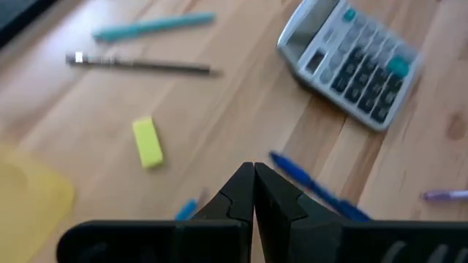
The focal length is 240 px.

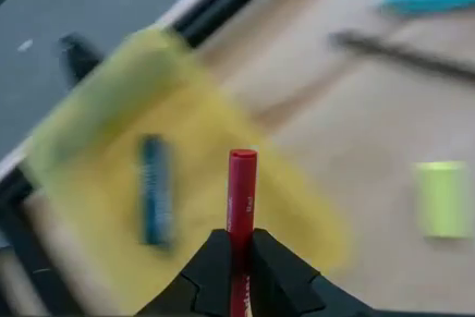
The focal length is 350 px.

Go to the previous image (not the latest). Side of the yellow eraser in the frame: left.
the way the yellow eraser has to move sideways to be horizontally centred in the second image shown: left.
